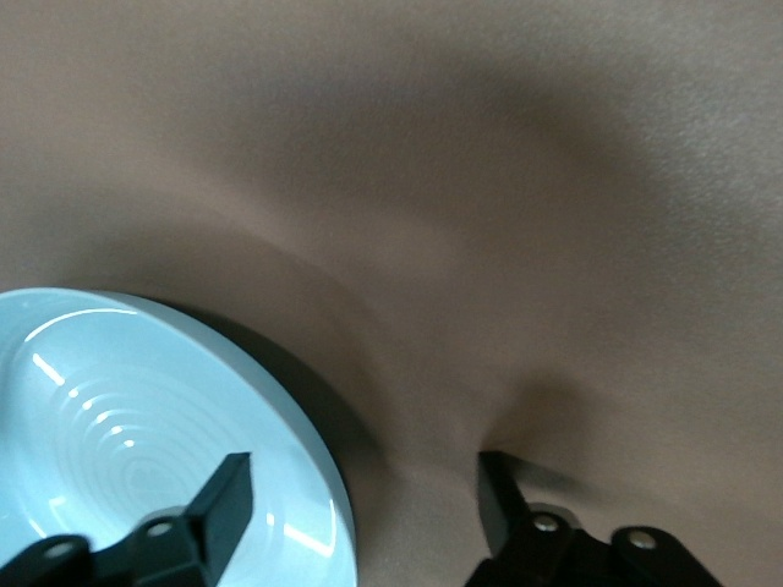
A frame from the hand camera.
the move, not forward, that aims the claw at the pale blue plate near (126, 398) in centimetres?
9.0 left; 1.9 up
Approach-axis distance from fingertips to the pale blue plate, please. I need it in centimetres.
1.7
